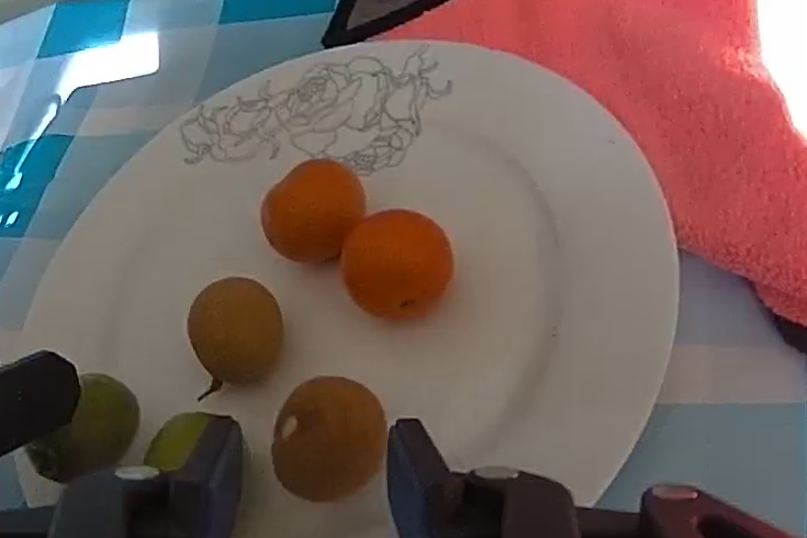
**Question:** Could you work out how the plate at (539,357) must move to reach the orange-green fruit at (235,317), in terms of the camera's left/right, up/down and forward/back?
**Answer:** left by 7.8 cm, up by 0.8 cm, forward by 2.6 cm

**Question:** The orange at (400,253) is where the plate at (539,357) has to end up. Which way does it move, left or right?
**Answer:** left

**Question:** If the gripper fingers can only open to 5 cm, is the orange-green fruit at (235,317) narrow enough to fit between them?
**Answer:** yes

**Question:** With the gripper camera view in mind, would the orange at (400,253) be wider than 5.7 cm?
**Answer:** no

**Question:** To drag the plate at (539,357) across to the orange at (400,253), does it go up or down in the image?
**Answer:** up

